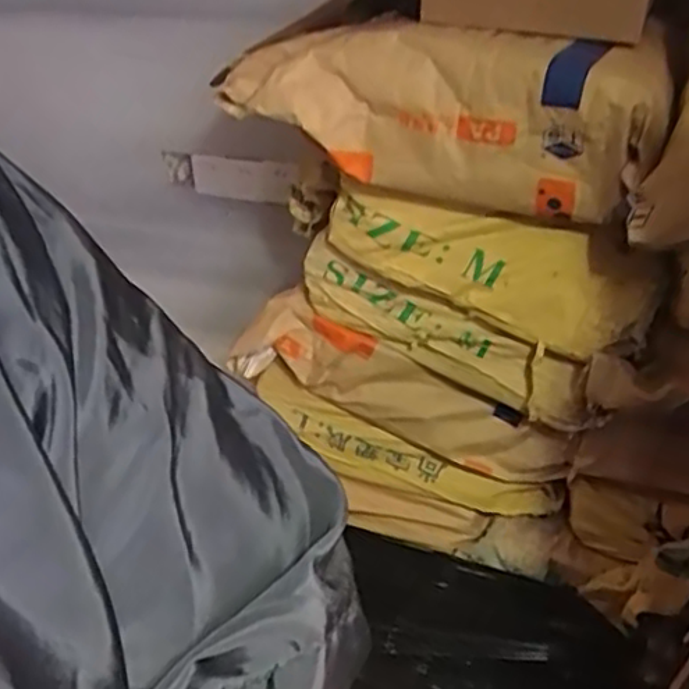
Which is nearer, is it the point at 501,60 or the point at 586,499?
the point at 501,60

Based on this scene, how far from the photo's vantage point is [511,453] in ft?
4.084

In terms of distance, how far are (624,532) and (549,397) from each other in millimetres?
264

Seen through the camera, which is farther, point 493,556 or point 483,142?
point 493,556

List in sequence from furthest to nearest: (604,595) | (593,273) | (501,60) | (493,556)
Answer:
(493,556) → (604,595) → (593,273) → (501,60)

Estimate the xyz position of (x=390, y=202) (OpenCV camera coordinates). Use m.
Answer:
(0.062, -0.191, 1.073)

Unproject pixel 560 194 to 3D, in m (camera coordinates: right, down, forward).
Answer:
(0.255, -0.177, 0.939)

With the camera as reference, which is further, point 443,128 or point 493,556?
point 493,556

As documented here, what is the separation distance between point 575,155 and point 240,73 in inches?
16.80

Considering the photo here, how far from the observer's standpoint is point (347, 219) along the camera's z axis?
113.4 cm

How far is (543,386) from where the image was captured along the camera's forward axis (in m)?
1.087

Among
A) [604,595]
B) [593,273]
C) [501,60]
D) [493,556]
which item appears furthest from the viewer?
[493,556]

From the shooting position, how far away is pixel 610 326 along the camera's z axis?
3.227 feet

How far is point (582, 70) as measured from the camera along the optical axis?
2.781ft

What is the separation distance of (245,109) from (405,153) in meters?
0.214

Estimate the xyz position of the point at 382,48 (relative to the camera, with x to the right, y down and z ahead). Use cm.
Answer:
(4.4, -34.9, 94.2)

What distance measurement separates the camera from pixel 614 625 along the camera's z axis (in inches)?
46.68

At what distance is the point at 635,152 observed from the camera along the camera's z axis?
862 millimetres

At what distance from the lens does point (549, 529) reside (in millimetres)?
1287

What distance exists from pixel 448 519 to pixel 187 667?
3.879 feet

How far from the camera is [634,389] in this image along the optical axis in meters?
0.951

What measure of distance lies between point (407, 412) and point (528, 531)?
27.8 cm

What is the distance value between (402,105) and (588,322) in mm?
353
